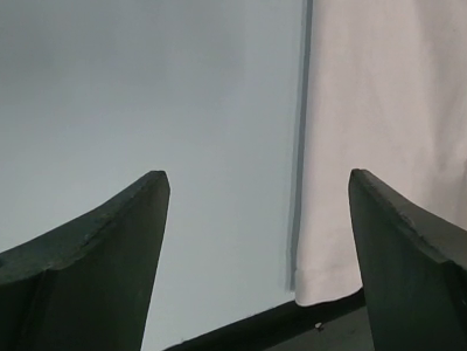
Input: Is the fingertip distance to the dark rail at pixel <235, 348> shorter than 14 cm? Write 1 for yes and 0 for no.
Output: 0
